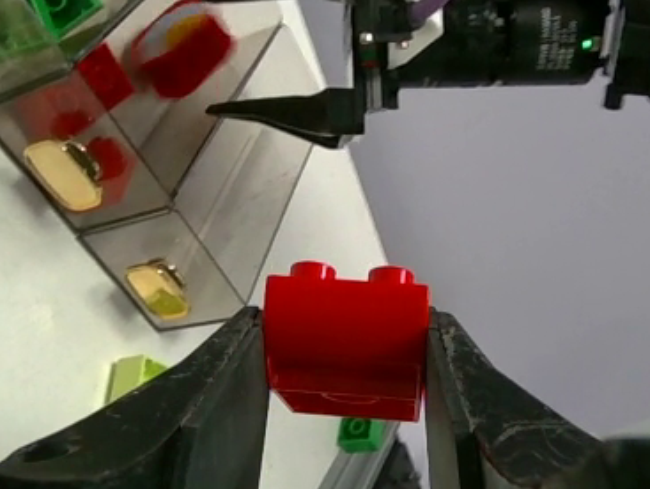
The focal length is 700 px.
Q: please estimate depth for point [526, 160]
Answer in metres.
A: 0.722
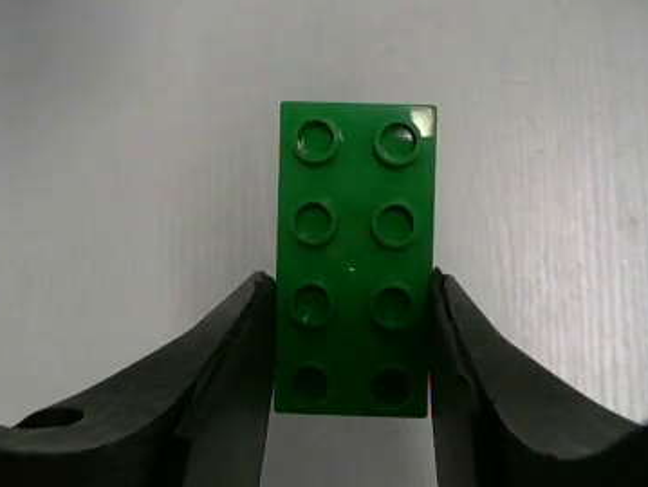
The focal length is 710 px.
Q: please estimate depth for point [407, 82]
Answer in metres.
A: 0.283
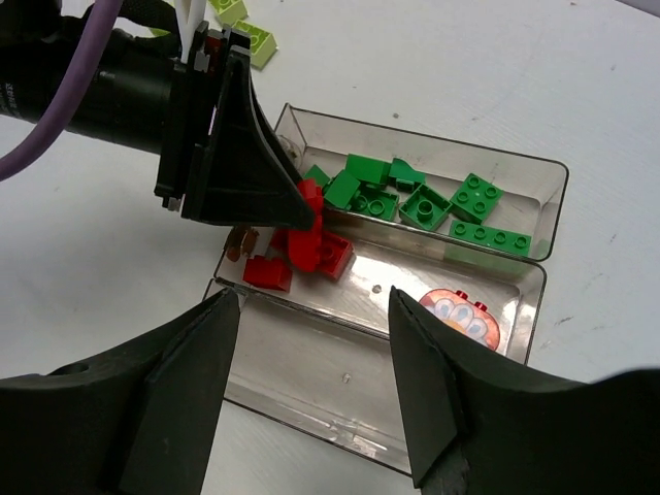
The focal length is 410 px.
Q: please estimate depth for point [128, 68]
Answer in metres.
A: 0.208
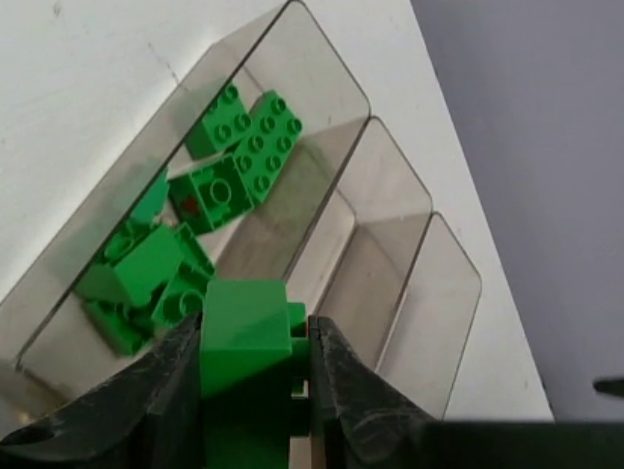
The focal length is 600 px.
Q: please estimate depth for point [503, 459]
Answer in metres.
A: 0.032
